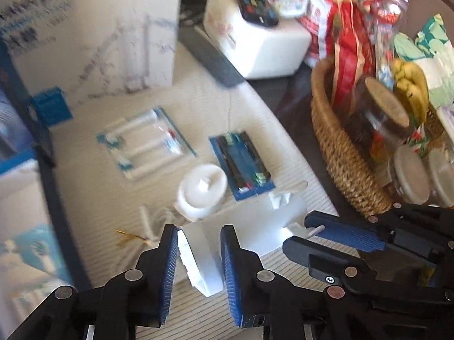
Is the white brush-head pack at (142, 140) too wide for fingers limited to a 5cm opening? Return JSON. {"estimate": true}
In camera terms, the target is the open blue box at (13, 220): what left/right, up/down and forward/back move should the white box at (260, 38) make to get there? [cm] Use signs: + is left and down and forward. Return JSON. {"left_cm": 29.1, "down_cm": 23.4, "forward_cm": -7.5}
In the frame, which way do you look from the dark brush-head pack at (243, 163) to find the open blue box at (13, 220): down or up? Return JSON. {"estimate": "down"}
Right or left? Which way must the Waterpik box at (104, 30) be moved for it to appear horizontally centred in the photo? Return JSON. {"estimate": "right"}
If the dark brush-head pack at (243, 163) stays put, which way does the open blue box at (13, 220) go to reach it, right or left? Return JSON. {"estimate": "right"}
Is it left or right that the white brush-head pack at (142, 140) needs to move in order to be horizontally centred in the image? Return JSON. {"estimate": "right"}
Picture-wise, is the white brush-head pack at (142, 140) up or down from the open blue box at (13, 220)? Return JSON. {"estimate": "up"}
